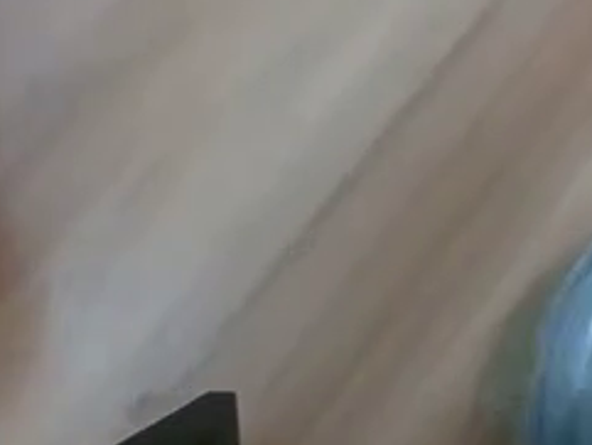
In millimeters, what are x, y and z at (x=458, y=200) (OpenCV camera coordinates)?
(30, -4, 145)

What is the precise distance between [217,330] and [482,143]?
0.060 meters

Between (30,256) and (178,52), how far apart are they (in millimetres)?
45

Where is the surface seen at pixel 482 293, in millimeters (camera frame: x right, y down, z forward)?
(34, 13, 141)

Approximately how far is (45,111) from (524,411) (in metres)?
0.100

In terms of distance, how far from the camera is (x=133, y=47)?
153 mm

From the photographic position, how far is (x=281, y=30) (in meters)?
0.154

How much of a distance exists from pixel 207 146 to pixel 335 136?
0.076ft

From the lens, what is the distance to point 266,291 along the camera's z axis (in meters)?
0.140

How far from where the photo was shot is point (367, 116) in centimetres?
15.0

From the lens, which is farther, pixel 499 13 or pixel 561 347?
pixel 499 13

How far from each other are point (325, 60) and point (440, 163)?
2.9 cm

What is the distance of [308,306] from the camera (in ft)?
0.458

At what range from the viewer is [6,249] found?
0.142m

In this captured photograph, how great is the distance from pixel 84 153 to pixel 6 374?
4.0 cm

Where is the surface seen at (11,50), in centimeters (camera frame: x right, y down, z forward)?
(-5.0, -3.0, 15.2)

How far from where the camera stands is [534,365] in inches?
5.29

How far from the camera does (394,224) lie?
0.144m

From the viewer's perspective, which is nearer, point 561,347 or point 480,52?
point 561,347

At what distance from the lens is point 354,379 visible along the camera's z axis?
136mm
